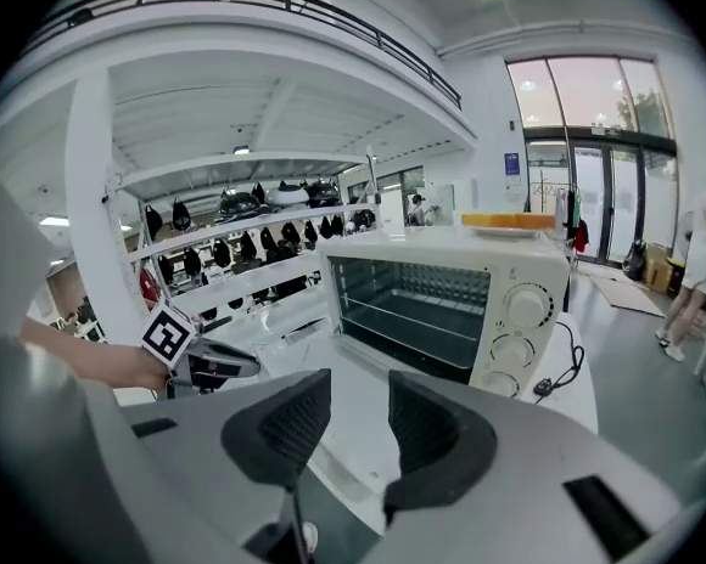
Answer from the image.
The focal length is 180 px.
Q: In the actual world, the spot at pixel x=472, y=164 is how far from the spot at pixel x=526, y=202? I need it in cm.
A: 140.6
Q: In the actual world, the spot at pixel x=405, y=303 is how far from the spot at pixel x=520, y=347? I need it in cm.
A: 36.0
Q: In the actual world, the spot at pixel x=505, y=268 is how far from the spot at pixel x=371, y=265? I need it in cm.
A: 35.9
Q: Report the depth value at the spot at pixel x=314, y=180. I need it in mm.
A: 1915
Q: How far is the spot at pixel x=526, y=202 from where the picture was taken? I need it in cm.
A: 259.7
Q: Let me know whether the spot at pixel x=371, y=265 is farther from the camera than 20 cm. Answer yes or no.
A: Yes.
